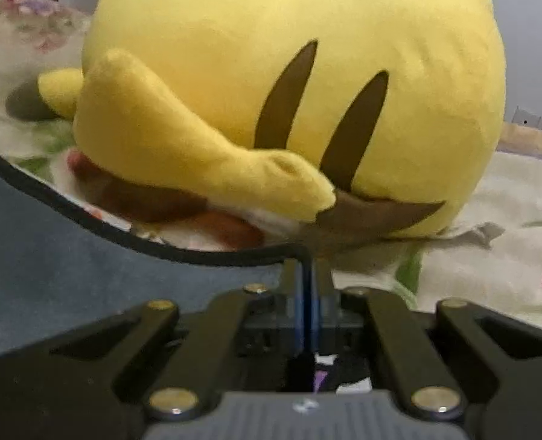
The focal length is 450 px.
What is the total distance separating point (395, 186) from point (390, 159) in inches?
0.87

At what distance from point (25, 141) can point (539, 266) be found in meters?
0.531

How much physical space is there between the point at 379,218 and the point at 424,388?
0.903ft

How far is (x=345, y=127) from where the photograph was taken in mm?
306

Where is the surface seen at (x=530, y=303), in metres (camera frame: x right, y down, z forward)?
(0.220, 0.078, 0.335)

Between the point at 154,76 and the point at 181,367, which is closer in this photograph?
the point at 181,367

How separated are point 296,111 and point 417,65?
9.5 centimetres

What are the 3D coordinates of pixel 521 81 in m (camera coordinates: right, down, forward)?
(0.780, -0.418, 1.186)

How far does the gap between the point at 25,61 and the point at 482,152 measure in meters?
0.612

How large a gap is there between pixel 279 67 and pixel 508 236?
11.18 inches

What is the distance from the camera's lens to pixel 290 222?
380 millimetres

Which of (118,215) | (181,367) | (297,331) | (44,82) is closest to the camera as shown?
(181,367)

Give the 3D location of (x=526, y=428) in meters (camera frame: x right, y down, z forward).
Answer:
(0.032, 0.029, 0.047)

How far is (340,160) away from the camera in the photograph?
1.041 feet

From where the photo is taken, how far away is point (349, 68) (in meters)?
0.299

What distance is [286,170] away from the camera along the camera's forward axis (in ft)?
0.969

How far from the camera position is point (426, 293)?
1.121 ft

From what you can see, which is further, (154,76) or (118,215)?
(118,215)

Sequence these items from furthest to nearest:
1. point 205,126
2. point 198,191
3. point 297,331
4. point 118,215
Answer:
point 118,215
point 198,191
point 205,126
point 297,331

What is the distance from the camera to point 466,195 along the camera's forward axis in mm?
336

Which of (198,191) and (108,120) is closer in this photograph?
(108,120)

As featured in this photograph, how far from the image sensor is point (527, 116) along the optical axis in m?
1.234

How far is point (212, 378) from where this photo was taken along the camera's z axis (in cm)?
6.6
